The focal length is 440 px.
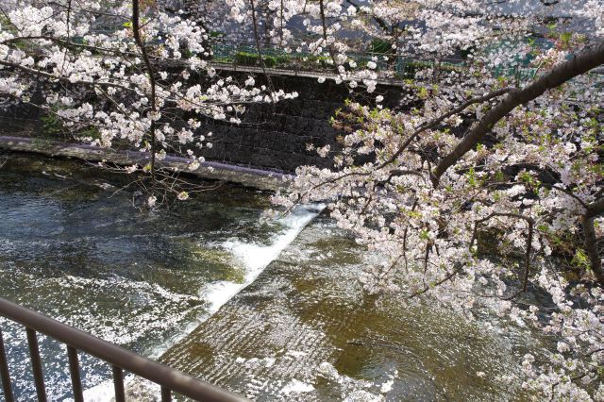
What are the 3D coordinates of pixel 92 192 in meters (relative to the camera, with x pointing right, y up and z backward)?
(-4.71, 0.18, -9.85)

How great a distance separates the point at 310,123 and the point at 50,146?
7418 millimetres

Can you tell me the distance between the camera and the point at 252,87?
1211 centimetres

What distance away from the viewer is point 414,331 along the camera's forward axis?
543 centimetres

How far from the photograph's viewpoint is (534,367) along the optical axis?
4.96 meters

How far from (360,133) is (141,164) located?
8.16 metres

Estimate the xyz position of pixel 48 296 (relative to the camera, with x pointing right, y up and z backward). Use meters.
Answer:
(-3.34, -1.26, -5.79)

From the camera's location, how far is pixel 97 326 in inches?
207

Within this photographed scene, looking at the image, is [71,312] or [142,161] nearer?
[71,312]

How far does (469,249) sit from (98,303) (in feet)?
15.4

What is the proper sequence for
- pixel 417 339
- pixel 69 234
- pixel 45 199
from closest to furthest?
1. pixel 417 339
2. pixel 69 234
3. pixel 45 199

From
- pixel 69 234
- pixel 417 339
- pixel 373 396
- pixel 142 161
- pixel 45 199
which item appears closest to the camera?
pixel 373 396

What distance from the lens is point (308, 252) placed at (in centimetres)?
753

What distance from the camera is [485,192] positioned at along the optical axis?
4.21 meters

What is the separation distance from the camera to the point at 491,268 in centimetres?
495

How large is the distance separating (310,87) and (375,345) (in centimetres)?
799

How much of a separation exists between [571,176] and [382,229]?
3.02 m

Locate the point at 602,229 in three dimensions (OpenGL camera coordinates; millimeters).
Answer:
(2384, -228, -3486)

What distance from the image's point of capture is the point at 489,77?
9.70 meters

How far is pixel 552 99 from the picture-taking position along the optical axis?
449 cm

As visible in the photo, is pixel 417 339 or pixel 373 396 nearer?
pixel 373 396

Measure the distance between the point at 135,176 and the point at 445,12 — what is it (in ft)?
29.8

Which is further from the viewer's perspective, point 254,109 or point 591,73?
point 254,109
